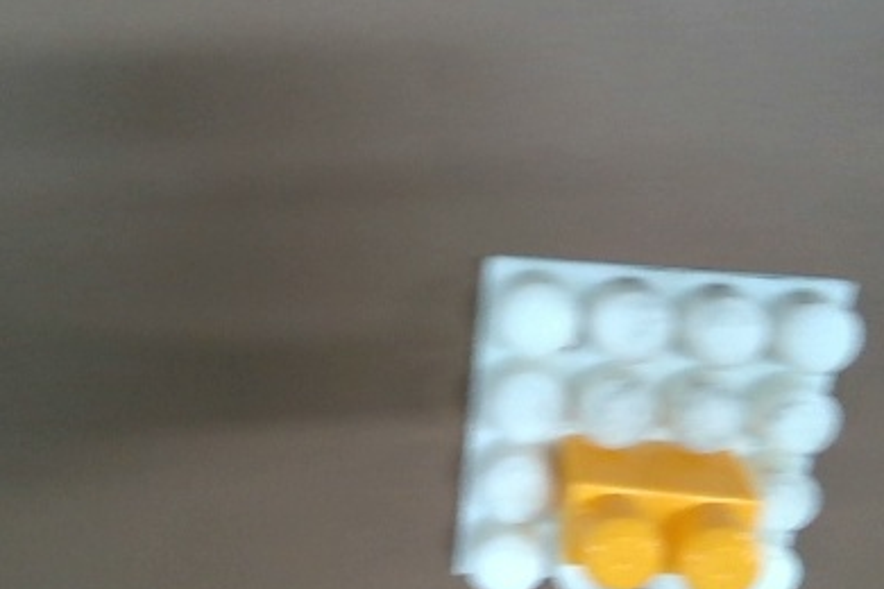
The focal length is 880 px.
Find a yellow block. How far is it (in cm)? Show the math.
Position in the image: (653, 508)
Edges: (564, 514), (756, 524)
Size in the image = sqrt((756 - 564)^2 + (524 - 514)^2) = 192 px
True size ≈ 6.2 cm
Distance = focal length * true size / size in the image = 880 * 6.2 / 192 = 28.4 cm
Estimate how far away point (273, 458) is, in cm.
32.3
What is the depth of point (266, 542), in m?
0.335
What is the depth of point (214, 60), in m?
0.276
